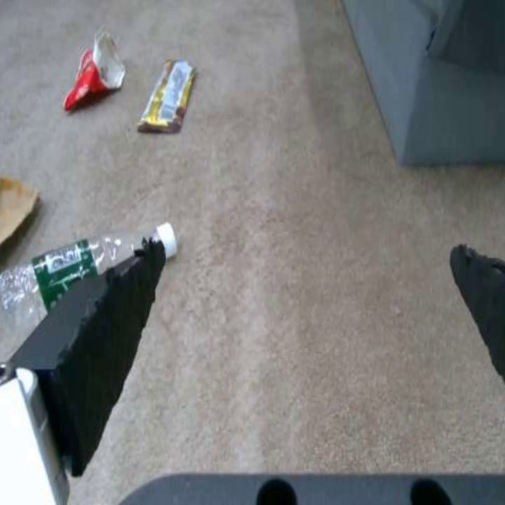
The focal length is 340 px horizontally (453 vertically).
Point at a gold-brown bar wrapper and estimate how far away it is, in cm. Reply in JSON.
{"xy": [169, 99], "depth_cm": 63.2}
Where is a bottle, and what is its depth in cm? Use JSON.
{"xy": [31, 288], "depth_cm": 34.1}
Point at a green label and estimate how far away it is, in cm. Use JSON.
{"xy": [62, 267], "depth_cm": 35.3}
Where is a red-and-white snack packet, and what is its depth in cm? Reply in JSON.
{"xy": [102, 71], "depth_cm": 64.2}
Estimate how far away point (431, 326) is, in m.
0.376
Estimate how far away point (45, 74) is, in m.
0.731
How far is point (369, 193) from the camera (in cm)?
49.4
